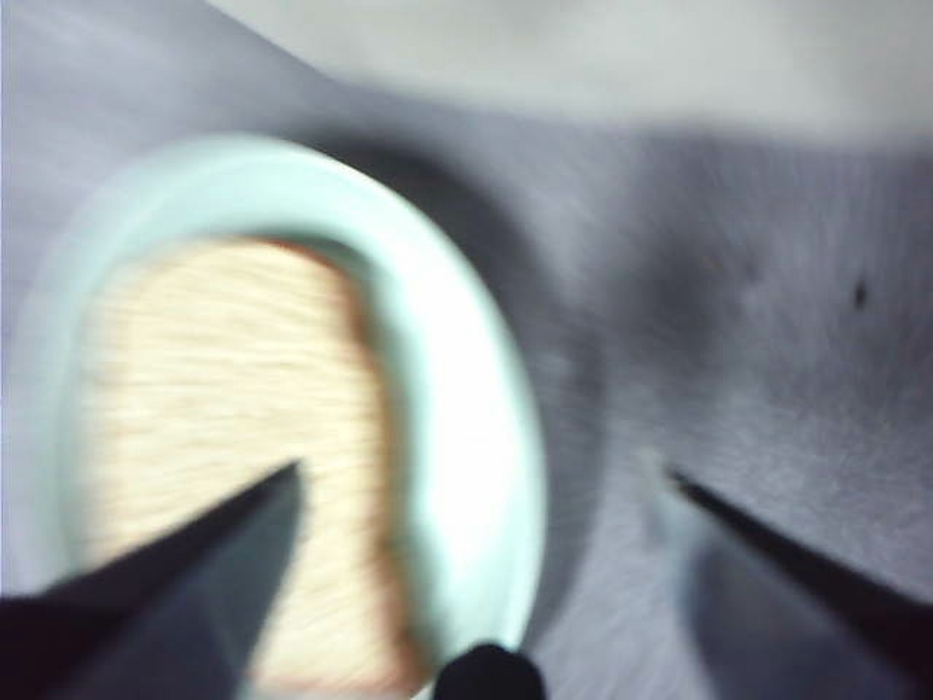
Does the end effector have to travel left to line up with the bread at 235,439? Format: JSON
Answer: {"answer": true}
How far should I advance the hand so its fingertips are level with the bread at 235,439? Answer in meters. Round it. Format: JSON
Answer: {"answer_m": 0.06}
